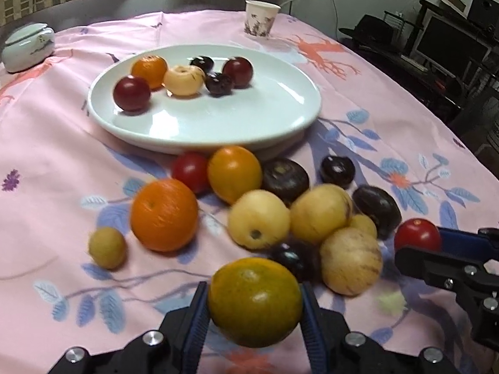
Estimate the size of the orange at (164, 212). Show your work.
Real size ~ 4.4 cm
Edges: (164, 179), (164, 251)
Size in pixels = 251 - 179 = 72 px
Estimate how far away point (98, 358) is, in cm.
6.9
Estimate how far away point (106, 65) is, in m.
0.334
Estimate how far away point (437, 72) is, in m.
1.056
